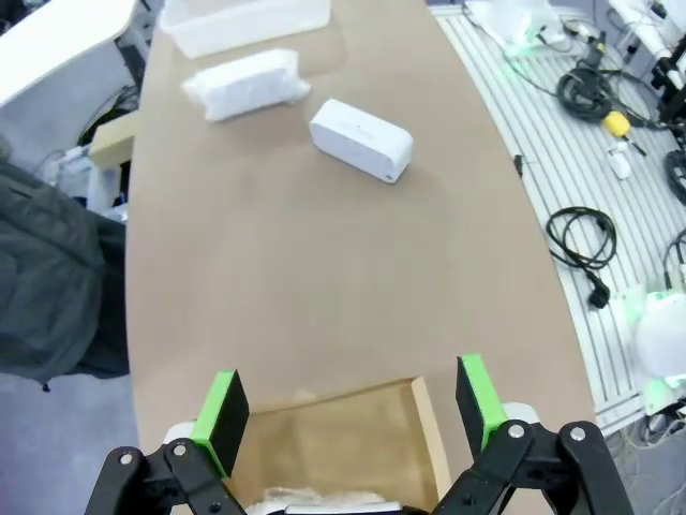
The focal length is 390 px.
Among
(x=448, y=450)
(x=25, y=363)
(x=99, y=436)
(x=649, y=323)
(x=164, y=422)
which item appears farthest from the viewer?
(x=99, y=436)

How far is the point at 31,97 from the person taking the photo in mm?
2038

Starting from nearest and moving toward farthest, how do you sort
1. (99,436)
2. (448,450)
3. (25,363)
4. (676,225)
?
(448,450), (25,363), (676,225), (99,436)

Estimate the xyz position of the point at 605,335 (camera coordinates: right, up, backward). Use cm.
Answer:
(45.5, -12.6, -57.2)

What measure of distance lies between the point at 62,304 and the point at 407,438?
0.570 metres

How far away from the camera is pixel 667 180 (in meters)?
0.665

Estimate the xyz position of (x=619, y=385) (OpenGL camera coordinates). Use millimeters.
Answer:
(478, -213, -541)

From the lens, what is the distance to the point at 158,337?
481 mm

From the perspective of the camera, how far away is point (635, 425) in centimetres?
104.8

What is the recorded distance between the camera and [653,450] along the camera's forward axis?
3.453 feet

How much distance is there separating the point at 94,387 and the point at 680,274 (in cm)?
195.5

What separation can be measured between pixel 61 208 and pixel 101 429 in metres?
1.202

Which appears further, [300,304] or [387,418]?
[300,304]

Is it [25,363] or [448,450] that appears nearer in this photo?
[448,450]

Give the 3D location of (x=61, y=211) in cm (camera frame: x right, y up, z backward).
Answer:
(-50.1, 9.1, -55.5)

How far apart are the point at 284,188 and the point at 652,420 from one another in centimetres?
147.4

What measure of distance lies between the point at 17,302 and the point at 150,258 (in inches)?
9.31

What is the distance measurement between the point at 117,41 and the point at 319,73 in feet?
5.257

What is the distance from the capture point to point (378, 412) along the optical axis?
43.6 centimetres

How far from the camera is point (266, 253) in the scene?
20.16 inches

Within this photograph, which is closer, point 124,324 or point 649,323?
point 649,323

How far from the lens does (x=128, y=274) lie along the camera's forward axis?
0.514 metres

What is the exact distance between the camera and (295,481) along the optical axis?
412mm
